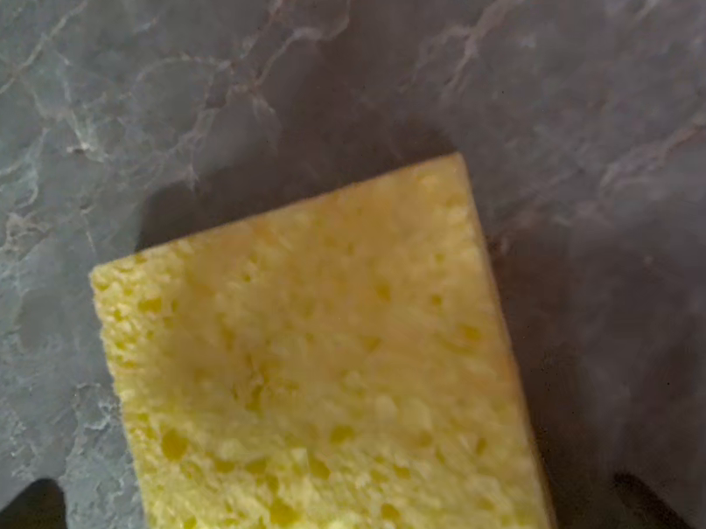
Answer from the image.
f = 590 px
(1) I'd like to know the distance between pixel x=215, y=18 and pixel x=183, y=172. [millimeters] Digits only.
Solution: 31
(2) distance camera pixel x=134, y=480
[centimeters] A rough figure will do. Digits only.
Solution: 14
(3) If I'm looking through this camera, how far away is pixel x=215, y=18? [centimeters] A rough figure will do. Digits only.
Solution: 12
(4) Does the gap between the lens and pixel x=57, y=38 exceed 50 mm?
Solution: Yes.
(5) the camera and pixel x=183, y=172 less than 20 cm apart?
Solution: Yes.
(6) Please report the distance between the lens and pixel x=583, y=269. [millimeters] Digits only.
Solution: 105
